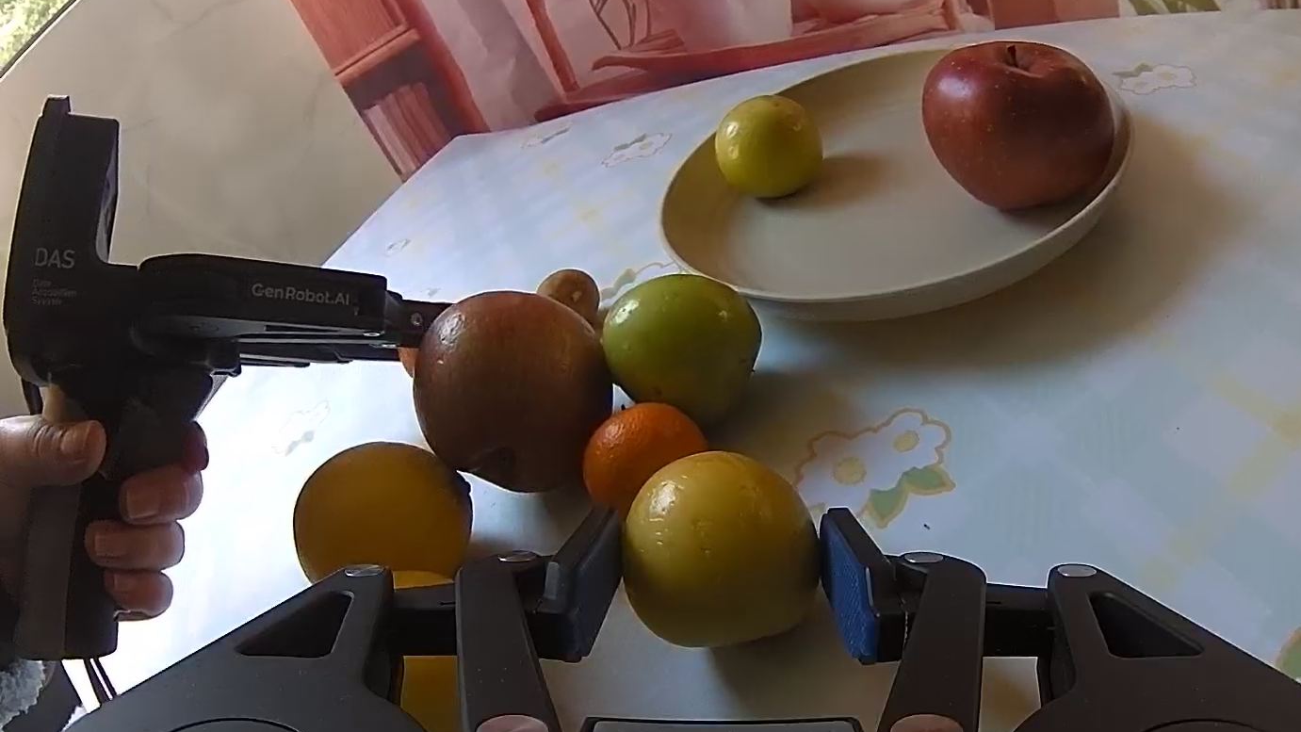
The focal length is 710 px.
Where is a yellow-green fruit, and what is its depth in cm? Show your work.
Location: (719, 538)
Endpoints: (623, 549), (818, 549)
Size in the image = 818 - 623 = 195 px
Actual size ~ 3.6 cm
Depth = focal length * actual size / size in the image = 710 * 3.6 / 195 = 13.1 cm
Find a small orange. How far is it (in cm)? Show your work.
Location: (646, 436)
Endpoints: (587, 489), (683, 413)
Size in the image = sqrt((683 - 587)**2 + (489 - 413)**2) = 122 px
Actual size ~ 3.4 cm
Depth = focal length * actual size / size in the image = 710 * 3.4 / 122 = 19.8 cm
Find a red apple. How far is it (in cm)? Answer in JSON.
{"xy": [1017, 122], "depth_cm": 20.2}
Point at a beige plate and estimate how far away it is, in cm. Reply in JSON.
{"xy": [882, 241], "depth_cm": 25.9}
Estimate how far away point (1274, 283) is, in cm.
17.6
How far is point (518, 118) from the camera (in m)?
0.711
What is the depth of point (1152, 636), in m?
0.070
